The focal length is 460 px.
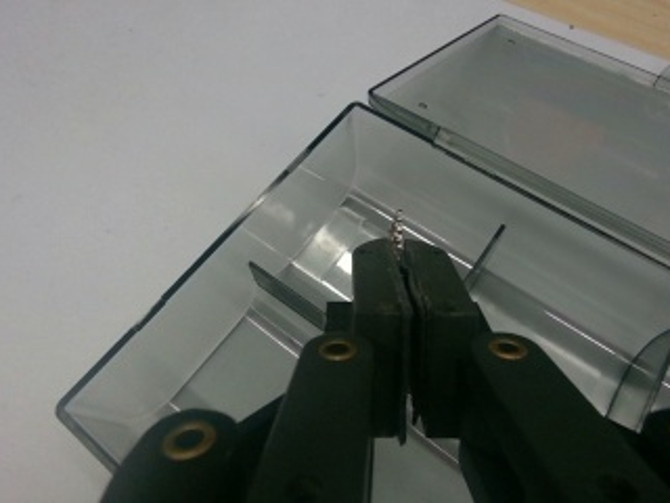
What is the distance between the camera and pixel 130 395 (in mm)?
131

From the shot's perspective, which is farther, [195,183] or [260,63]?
[260,63]

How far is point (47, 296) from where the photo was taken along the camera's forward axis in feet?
0.576

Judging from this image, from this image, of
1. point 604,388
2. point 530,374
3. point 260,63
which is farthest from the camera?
point 260,63

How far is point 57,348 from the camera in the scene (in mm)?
165

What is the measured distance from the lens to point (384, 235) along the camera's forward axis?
0.576ft

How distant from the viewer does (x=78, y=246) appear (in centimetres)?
18.5

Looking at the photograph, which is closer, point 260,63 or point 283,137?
point 283,137

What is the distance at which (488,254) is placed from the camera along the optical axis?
0.151m

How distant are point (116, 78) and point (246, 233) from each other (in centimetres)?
14.9

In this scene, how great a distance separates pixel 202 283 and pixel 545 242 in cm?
11.8

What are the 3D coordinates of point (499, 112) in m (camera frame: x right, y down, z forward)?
(0.075, -0.063, 0.203)

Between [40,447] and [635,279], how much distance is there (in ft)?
0.672

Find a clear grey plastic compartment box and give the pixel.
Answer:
[229,315]

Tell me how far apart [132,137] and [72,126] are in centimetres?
3.2

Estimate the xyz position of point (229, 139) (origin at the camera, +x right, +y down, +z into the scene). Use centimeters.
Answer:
(-4.7, -5.0, 20.6)

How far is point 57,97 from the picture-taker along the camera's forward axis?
0.743ft

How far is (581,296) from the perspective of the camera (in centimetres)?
15.5
